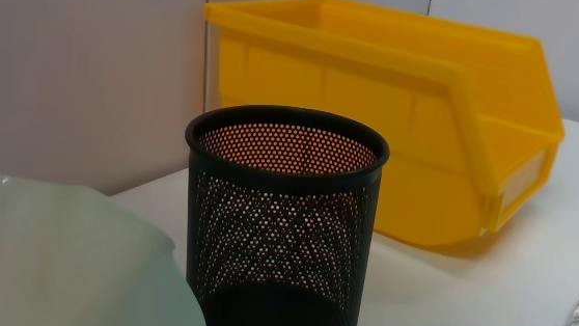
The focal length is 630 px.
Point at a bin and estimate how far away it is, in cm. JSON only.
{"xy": [415, 130], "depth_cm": 36.1}
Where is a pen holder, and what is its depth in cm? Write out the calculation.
Location: (281, 254)
Opposite edges: (187, 252), (368, 252)
Apparent span = 368 - 187 = 181 px
Physical span ~ 7.6 cm
Depth = focal length * physical span / apparent span = 630 * 7.6 / 181 = 26.5 cm
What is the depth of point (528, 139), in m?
0.44
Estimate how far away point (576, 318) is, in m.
0.28
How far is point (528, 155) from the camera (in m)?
0.40
